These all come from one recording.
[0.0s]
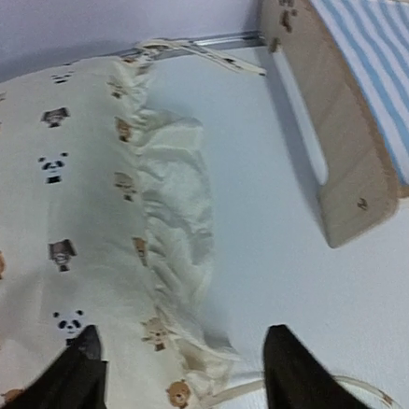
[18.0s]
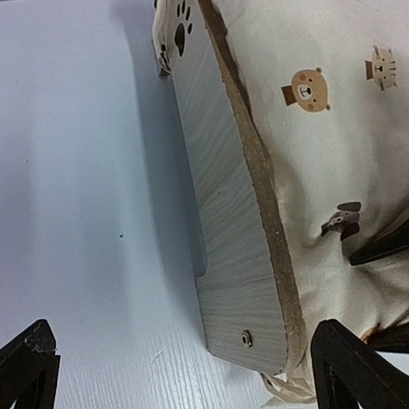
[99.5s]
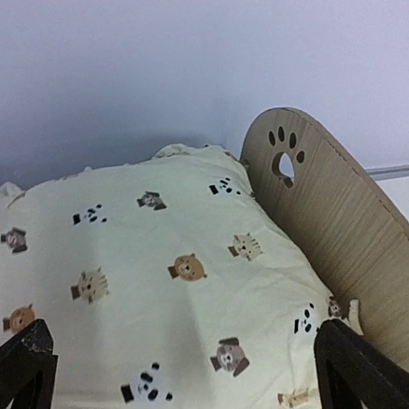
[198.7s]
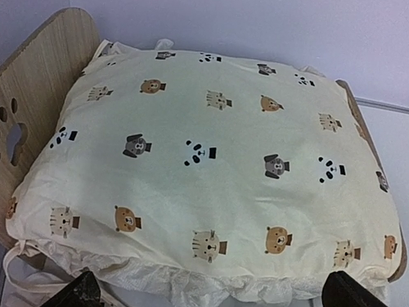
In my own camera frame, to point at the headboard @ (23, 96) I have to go up.
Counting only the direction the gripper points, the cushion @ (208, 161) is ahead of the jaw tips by 18.0 cm.
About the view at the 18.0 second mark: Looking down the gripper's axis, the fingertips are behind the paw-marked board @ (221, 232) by 12.5 cm.
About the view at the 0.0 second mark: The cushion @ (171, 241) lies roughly 23.6 cm from the fingertips.
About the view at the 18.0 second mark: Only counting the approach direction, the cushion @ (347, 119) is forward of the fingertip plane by 10.6 cm.
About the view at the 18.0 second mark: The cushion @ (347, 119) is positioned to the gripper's right.
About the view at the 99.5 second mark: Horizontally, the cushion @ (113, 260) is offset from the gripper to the left.
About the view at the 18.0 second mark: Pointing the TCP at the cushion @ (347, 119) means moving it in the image up.
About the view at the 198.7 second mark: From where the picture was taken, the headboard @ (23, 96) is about 26.8 cm away.
